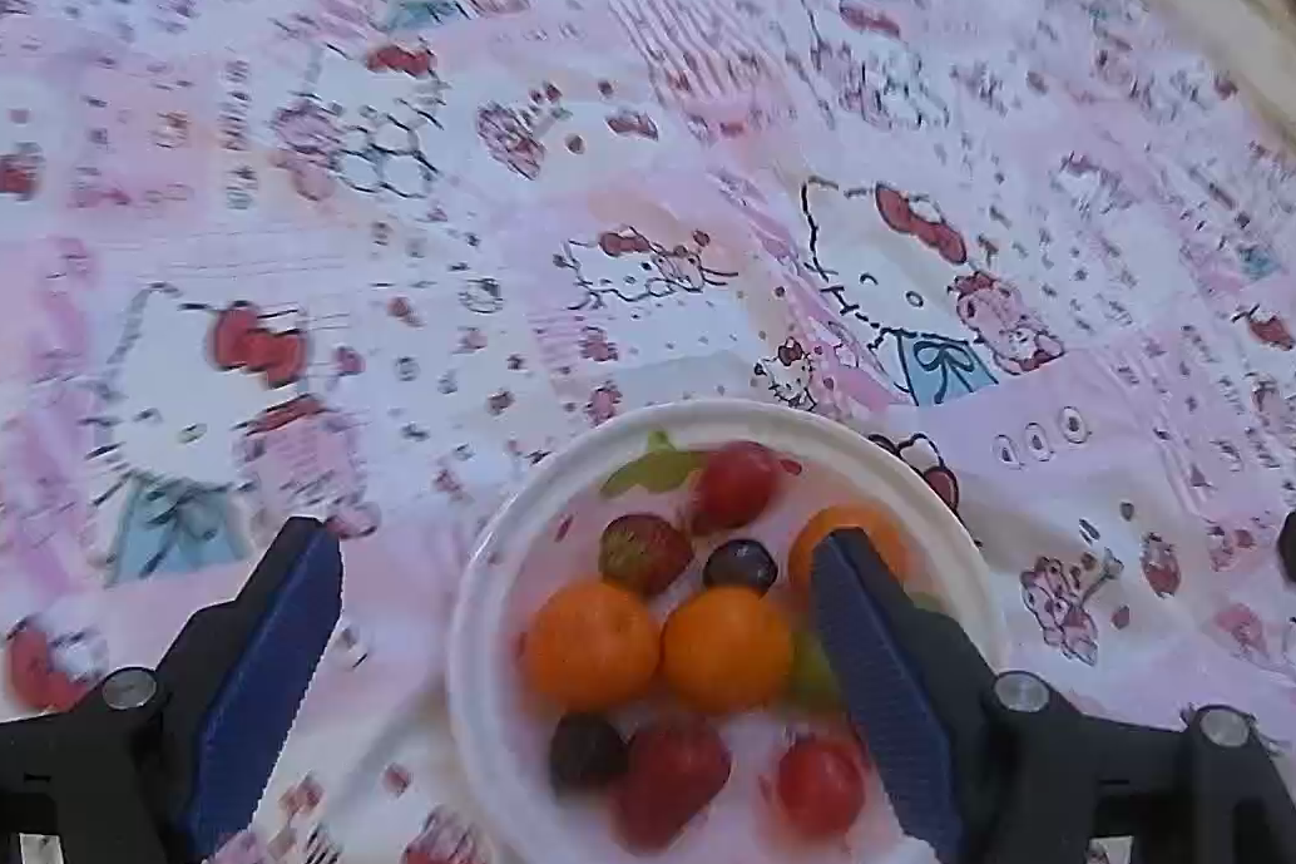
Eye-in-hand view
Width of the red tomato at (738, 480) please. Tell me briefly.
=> About 0.032 metres.
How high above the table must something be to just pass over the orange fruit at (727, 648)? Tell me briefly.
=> Its top is 0.018 metres up.
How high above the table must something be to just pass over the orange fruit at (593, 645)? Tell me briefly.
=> It reaches 0.017 metres.
